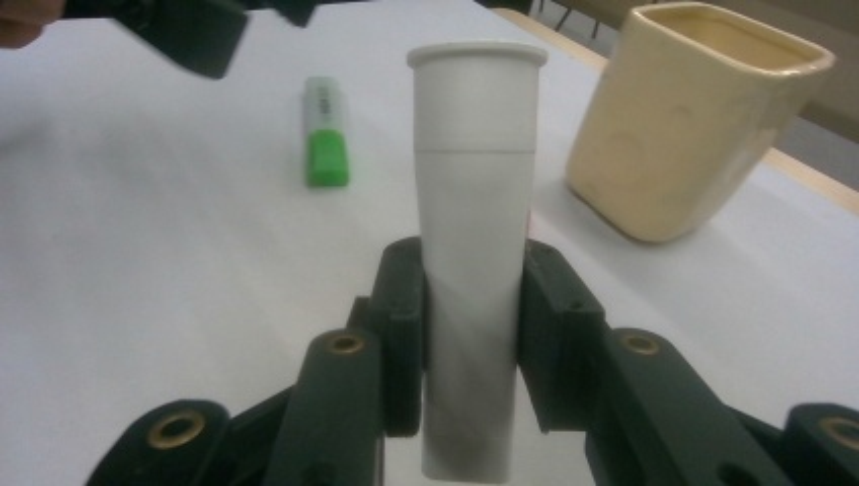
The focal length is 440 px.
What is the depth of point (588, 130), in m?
0.261
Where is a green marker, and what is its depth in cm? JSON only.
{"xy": [323, 98], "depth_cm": 31.0}
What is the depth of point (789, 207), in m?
0.323
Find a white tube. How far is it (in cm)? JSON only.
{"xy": [475, 75], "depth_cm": 7.3}
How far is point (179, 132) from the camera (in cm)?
28.1
